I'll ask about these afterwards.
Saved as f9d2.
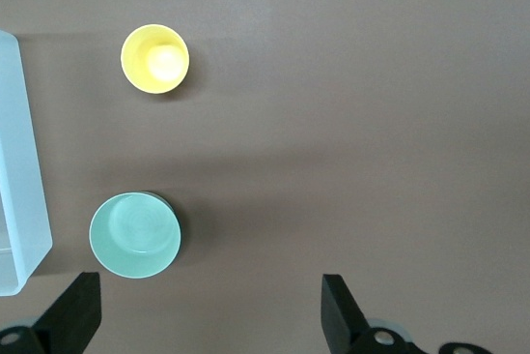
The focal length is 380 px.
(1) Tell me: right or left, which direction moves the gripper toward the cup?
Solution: left
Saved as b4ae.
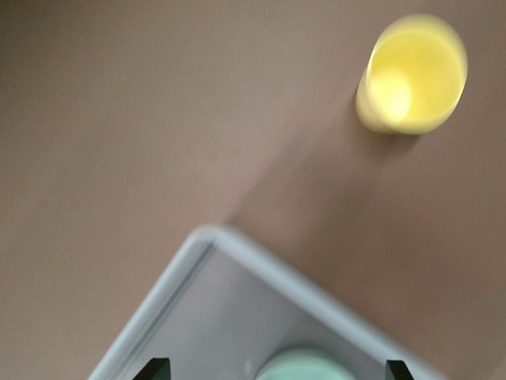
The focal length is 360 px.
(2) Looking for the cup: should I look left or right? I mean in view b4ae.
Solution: right
